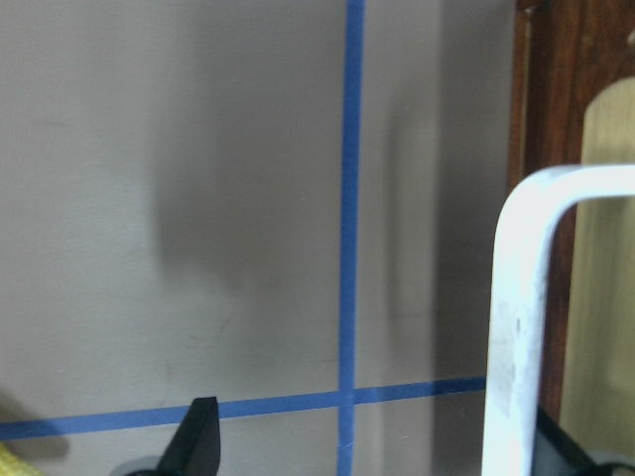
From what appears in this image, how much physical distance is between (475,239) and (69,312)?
0.760 feet

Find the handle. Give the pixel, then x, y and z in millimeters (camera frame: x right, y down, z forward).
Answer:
[515, 316], at (58, 23, 136)

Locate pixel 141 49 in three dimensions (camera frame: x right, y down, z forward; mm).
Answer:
(-87, -93, 223)

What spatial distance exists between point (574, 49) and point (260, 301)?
0.701ft

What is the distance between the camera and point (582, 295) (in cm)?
18.3

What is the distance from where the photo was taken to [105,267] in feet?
0.782

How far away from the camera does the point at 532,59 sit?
10.16 inches

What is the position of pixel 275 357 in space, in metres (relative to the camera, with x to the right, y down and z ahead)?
(-0.026, 0.068, 0.266)

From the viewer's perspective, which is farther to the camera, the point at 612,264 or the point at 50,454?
the point at 50,454

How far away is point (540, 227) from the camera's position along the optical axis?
0.139m

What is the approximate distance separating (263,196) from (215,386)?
0.111m

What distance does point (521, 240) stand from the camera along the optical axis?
139 mm

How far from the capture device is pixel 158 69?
0.743ft

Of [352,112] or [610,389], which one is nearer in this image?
[610,389]

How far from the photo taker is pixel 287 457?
279 mm

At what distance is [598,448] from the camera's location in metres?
0.180

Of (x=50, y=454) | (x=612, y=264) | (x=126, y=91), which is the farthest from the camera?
(x=50, y=454)

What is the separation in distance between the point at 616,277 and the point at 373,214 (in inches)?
4.94
